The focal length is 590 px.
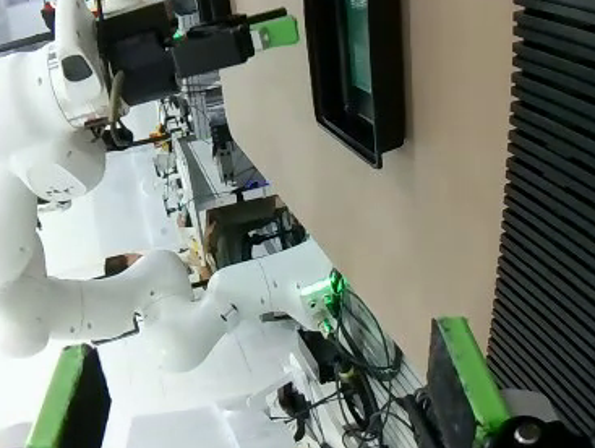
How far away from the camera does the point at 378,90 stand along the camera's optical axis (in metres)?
0.423

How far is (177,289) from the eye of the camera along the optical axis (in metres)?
1.072

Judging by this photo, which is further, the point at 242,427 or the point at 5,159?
the point at 242,427

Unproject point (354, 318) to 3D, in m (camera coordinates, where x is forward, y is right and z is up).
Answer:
(1.134, 0.111, -0.186)

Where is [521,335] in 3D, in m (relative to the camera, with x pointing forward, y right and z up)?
(0.333, 0.135, -0.068)

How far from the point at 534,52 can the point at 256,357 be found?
368.3 cm

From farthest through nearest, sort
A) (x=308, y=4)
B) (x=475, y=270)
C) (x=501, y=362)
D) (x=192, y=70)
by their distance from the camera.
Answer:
(x=308, y=4) → (x=192, y=70) → (x=475, y=270) → (x=501, y=362)

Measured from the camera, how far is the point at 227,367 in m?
3.720

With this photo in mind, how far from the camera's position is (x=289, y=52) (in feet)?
2.235

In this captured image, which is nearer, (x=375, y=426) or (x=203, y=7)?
(x=203, y=7)

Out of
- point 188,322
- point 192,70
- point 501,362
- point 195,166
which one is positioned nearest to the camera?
point 501,362

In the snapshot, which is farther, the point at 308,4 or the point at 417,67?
the point at 308,4

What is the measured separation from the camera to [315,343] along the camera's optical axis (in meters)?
1.321

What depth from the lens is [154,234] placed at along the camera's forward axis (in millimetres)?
2758

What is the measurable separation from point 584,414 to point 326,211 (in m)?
0.449

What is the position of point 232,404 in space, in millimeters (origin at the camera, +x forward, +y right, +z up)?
(1479, -168, -473)

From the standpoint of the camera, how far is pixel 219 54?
45.2 cm

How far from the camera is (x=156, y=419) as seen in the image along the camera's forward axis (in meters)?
1.474

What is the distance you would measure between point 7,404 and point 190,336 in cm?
299.0

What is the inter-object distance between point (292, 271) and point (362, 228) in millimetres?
548

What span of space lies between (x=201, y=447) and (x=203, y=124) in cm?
177.2

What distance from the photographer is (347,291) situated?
43.54 inches

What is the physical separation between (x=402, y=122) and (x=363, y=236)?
178 millimetres
